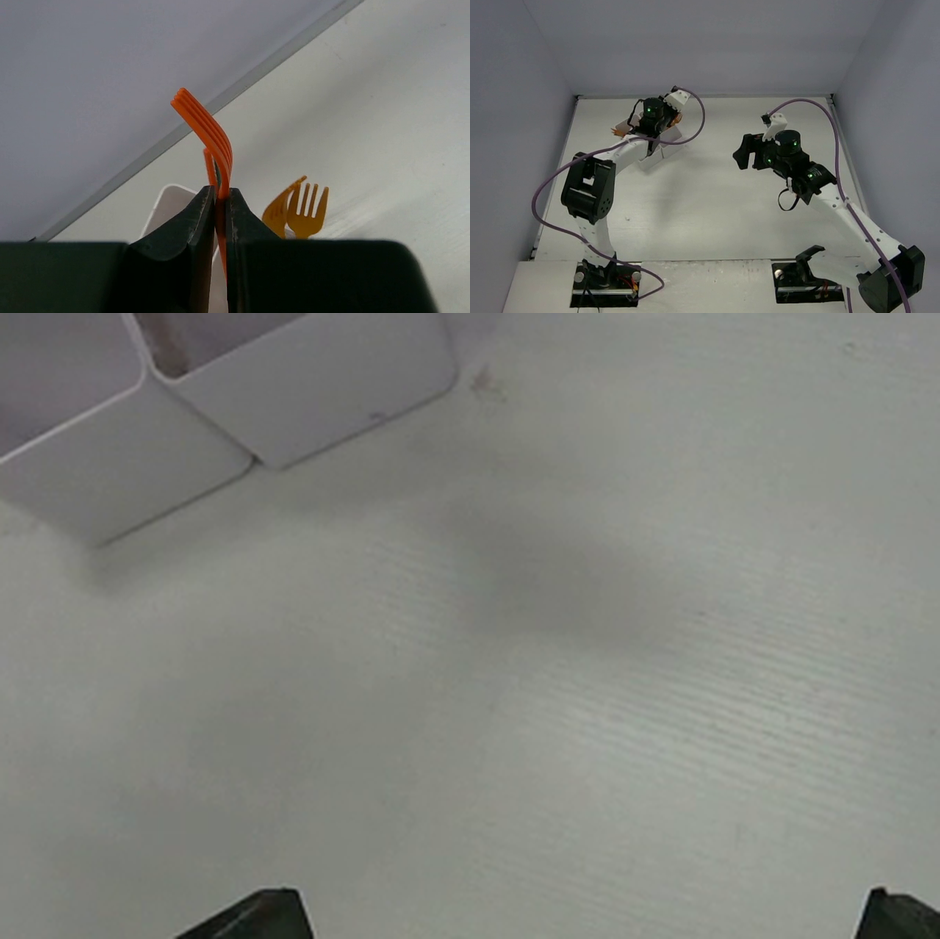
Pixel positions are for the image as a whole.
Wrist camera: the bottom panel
Camera-to-white containers at <142, 325> range? Tell me briefly.

Roughly 39.2 cm from the viewpoint.

How far to the left or right of where the gripper is pointing is the white containers at <142, 325>? Tell me briefly.

Looks like 15.9 cm left.

